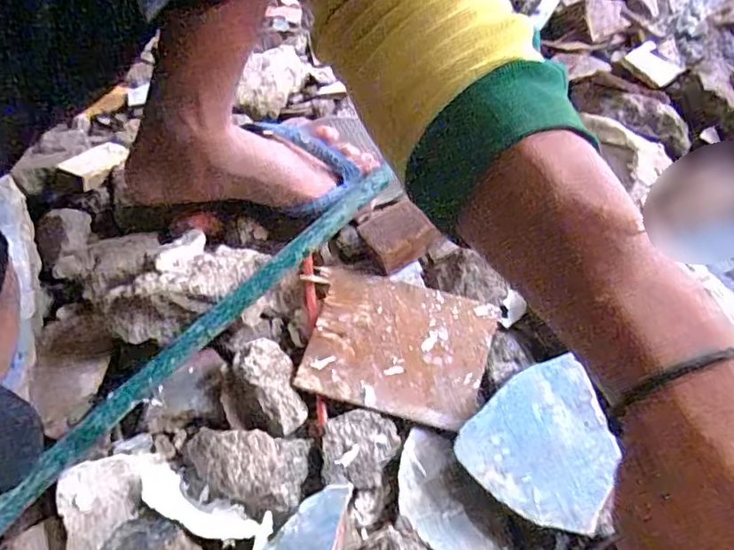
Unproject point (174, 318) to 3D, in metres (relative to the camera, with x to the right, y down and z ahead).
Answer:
(-0.163, 0.037, 0.491)

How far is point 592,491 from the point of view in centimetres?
39.5

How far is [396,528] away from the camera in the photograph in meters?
0.420

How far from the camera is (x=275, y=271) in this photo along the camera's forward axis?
49.0 cm

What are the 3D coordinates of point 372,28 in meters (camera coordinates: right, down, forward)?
(0.002, -0.111, 0.260)

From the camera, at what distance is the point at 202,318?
1.552ft

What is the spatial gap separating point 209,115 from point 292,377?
9.08 inches

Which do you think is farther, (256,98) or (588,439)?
(256,98)

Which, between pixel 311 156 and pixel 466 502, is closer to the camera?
pixel 466 502

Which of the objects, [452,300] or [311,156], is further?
[311,156]

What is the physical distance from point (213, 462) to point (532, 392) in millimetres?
249

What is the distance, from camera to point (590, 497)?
1.289ft

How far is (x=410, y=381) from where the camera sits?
0.474m

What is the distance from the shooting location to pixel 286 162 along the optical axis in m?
0.543

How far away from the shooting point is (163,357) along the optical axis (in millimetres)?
463

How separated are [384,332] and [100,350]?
261mm

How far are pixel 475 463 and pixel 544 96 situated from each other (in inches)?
11.35

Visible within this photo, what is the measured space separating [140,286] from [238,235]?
0.113 metres

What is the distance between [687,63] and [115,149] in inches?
26.06

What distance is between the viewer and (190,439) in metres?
0.485

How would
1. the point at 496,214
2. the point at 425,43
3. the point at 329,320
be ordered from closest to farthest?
1. the point at 496,214
2. the point at 425,43
3. the point at 329,320

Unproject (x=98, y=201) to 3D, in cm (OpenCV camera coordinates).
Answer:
(-29.0, -7.9, 62.7)

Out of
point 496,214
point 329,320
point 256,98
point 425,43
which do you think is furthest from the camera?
point 256,98
